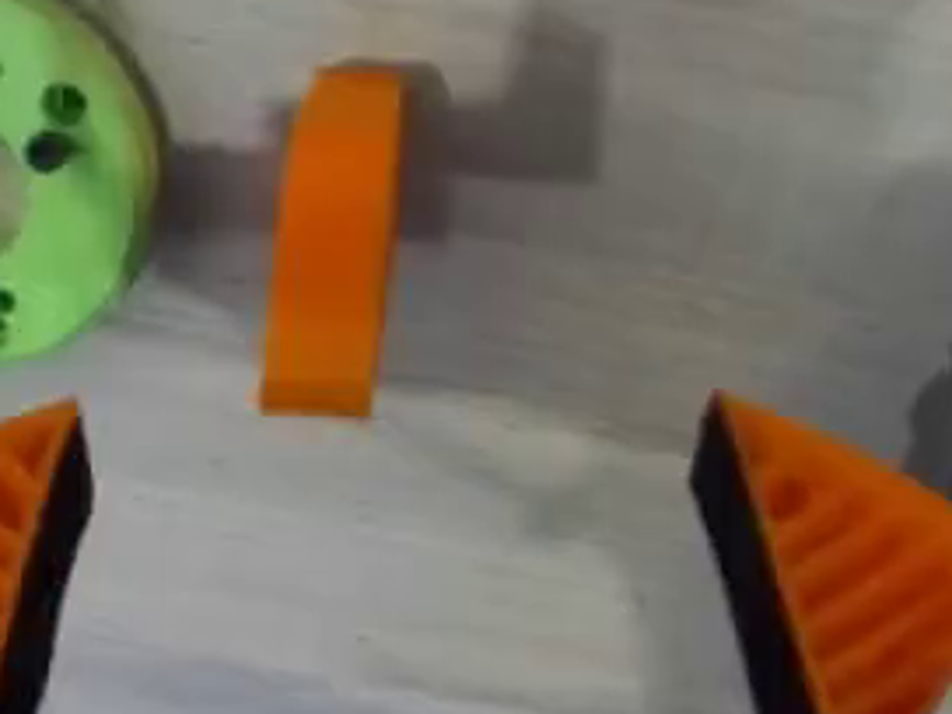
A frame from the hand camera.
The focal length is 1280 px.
Q: How wide is the wedge at pixel x=341, y=229 from the gripper's point of view (mm)?
A: 21 millimetres
Q: I'd like the distance from the camera to the wedge at pixel x=341, y=229. Measure in mm.
A: 230 millimetres
